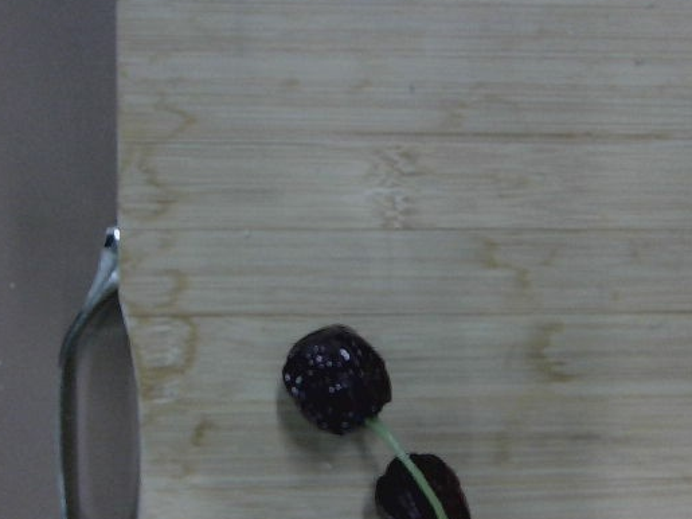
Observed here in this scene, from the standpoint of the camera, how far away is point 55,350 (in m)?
0.179

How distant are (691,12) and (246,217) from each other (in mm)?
134

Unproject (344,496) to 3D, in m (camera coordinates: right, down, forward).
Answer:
(0.000, 0.063, 0.168)

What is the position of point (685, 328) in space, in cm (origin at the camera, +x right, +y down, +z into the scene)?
(9.3, 1.9, 17.0)

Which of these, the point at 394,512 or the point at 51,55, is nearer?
the point at 394,512

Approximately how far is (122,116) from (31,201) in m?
0.040

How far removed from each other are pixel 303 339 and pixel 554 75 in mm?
98

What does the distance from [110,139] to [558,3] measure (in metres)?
0.131

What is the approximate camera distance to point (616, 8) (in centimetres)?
16.7

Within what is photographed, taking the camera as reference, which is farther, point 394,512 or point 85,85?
point 85,85

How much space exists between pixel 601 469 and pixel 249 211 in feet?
0.390

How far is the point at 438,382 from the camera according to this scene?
0.554ft

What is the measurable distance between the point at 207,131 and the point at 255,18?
3.3 cm

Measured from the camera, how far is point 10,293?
17.8cm

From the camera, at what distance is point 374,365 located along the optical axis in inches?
6.08

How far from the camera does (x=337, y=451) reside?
16.8cm

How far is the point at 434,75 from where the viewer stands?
16.6cm

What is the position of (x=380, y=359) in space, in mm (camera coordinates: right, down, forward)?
(9, 25, 157)

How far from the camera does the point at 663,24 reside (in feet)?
0.547

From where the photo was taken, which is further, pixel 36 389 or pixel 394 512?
pixel 36 389

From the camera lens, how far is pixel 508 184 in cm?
16.7
